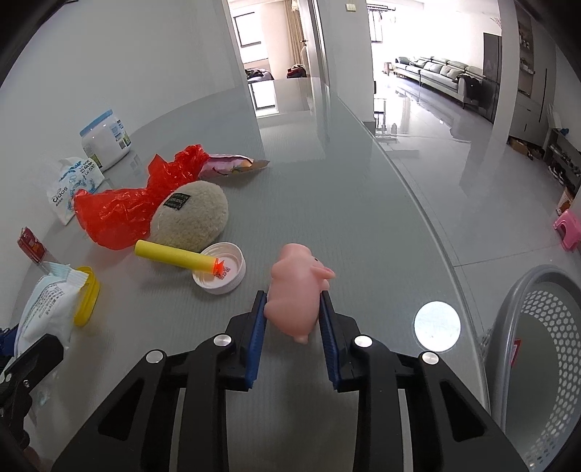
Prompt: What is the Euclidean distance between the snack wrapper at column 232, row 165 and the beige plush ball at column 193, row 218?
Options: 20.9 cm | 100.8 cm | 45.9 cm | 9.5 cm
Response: 9.5 cm

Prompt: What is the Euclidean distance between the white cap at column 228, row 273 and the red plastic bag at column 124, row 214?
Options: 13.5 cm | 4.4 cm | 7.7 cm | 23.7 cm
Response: 13.5 cm

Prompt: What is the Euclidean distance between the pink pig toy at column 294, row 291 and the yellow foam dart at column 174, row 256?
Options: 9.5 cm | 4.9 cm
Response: 9.5 cm

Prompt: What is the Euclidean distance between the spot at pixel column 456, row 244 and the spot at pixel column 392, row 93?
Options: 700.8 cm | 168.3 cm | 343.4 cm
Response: 343.4 cm

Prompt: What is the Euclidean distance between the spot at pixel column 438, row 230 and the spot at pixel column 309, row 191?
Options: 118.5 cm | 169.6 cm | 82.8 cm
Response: 118.5 cm

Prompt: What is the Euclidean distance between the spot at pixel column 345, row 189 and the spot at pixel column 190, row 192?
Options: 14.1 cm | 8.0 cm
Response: 14.1 cm

